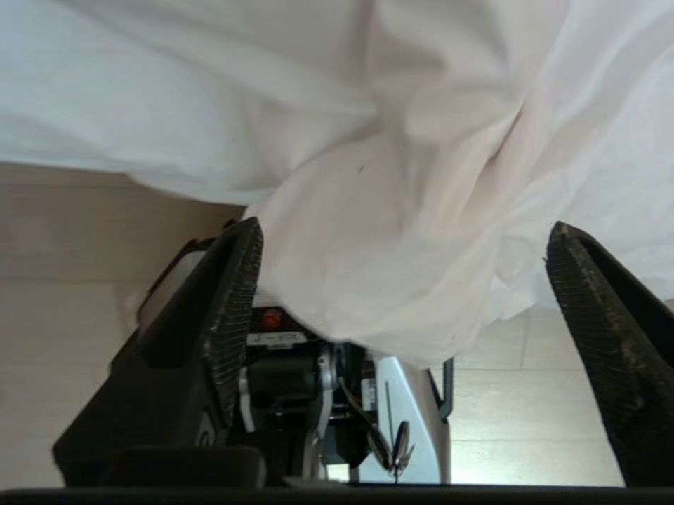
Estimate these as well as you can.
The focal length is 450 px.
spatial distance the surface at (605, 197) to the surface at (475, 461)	114.3 cm
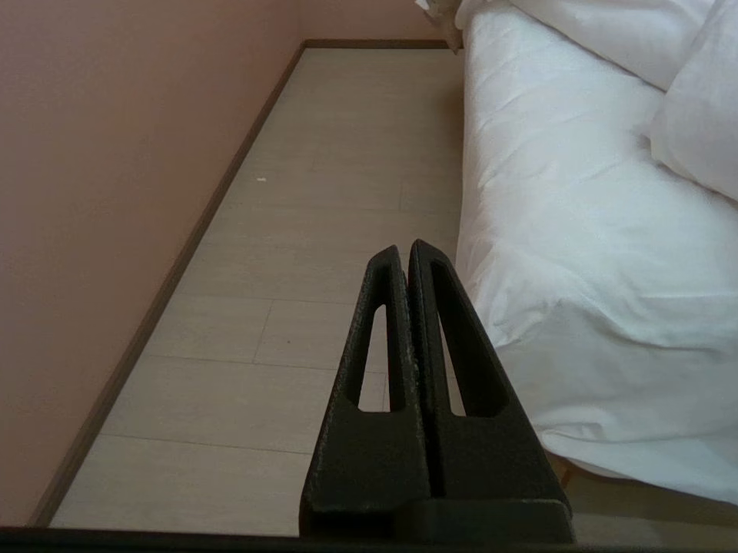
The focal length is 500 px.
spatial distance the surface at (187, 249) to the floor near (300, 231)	32.2 cm
